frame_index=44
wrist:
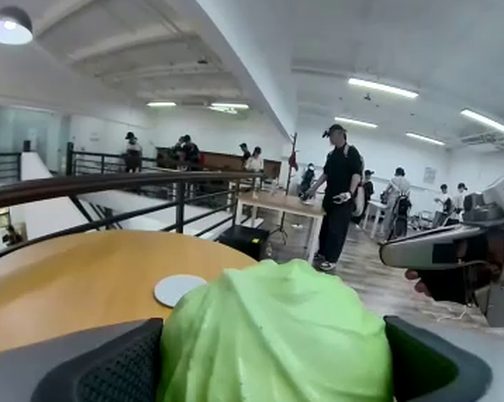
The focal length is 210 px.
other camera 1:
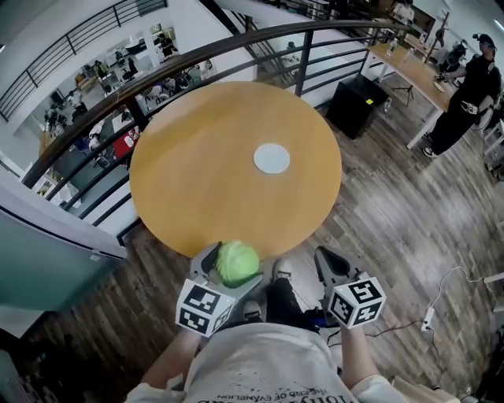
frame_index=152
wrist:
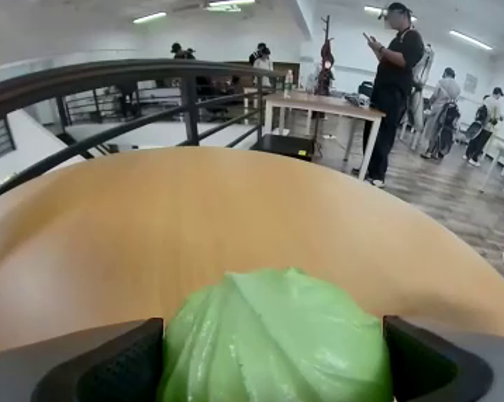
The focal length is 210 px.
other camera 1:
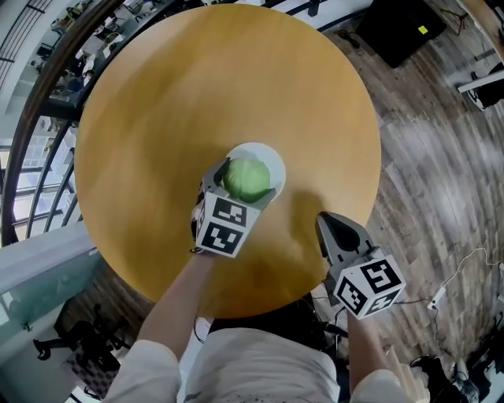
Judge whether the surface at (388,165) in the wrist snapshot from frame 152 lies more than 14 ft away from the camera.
no
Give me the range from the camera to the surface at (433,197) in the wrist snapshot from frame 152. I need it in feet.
The surface at (433,197) in the wrist snapshot from frame 152 lies at roughly 6.5 ft from the camera.
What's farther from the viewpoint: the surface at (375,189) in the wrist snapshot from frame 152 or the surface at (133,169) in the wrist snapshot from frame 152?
Between the surface at (375,189) in the wrist snapshot from frame 152 and the surface at (133,169) in the wrist snapshot from frame 152, the object deeper in the scene is the surface at (133,169) in the wrist snapshot from frame 152.
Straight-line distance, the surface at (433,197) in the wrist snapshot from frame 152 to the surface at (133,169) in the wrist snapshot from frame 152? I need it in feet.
From the surface at (433,197) in the wrist snapshot from frame 152 to the surface at (133,169) in the wrist snapshot from frame 152 it is 9.3 ft.
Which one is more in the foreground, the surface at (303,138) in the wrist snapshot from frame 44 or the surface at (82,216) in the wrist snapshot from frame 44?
In the comparison between the surface at (303,138) in the wrist snapshot from frame 44 and the surface at (82,216) in the wrist snapshot from frame 44, the closer to the camera is the surface at (82,216) in the wrist snapshot from frame 44.
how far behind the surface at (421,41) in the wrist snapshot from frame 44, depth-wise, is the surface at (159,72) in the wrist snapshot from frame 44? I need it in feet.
The surface at (159,72) in the wrist snapshot from frame 44 sits deeper in the scene than the surface at (421,41) in the wrist snapshot from frame 44, by 9.8 ft.
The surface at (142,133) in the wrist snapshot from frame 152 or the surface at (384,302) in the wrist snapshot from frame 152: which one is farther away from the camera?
Of the surface at (142,133) in the wrist snapshot from frame 152 and the surface at (384,302) in the wrist snapshot from frame 152, the more remote from the camera is the surface at (142,133) in the wrist snapshot from frame 152.
